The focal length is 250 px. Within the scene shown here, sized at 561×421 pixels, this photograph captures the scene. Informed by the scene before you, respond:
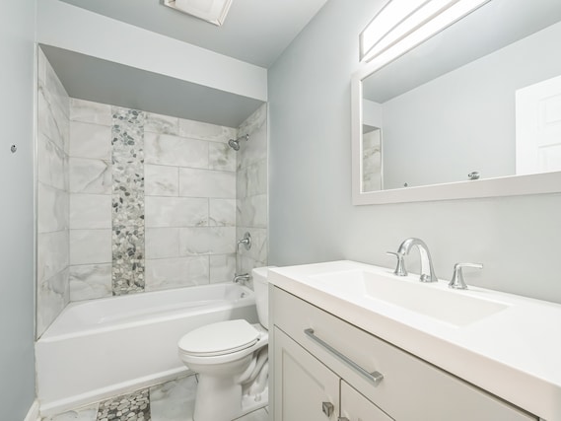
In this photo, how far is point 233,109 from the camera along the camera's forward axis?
92.7 inches

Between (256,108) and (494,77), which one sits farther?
(256,108)

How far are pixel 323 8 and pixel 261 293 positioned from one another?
184 centimetres

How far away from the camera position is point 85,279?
2.10 m

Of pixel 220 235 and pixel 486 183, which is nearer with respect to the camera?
pixel 486 183

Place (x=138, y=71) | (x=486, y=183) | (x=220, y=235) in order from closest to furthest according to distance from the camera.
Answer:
(x=486, y=183) → (x=138, y=71) → (x=220, y=235)

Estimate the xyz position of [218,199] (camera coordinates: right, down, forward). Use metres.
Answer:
(-0.68, -0.12, 2.70)

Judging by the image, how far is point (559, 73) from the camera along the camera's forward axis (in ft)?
2.27

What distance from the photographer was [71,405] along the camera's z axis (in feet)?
4.68

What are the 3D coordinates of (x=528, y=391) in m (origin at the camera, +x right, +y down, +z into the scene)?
(0.34, 0.25, 0.35)

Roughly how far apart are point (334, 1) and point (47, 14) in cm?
171

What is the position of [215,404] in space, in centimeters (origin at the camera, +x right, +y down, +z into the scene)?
(-35, 104, 133)

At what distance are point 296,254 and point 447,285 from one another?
1060 mm

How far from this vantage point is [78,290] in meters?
2.07

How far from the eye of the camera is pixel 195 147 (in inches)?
102

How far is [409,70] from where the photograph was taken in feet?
3.57

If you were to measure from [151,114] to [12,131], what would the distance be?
53.3 inches

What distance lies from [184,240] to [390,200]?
81.0 inches

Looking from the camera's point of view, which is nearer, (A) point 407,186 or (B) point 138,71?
(A) point 407,186

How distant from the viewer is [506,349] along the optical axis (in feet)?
1.37

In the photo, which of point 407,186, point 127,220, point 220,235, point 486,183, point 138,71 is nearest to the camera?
point 486,183

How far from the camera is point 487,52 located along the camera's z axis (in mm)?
834

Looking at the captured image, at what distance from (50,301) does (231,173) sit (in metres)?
1.81
